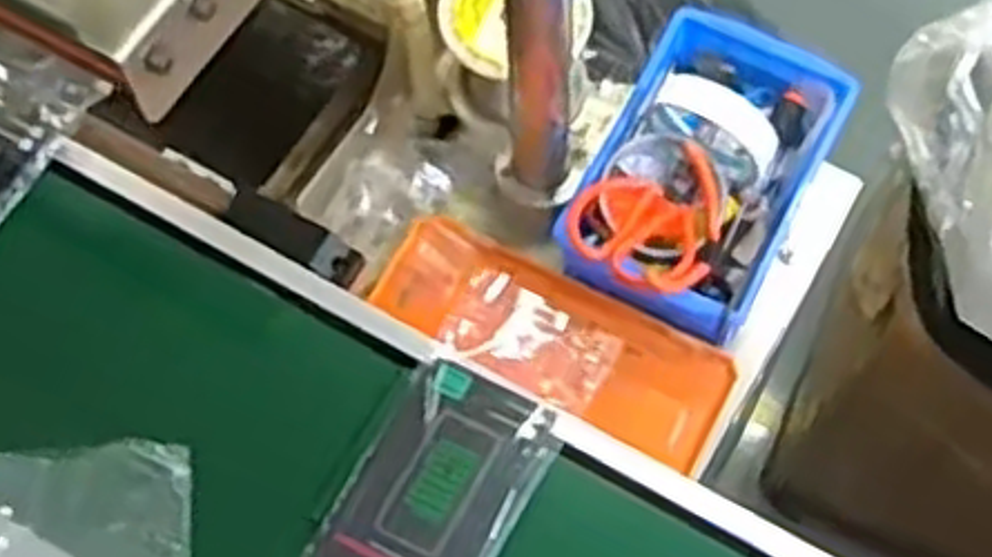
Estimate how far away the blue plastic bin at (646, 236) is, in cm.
85.1
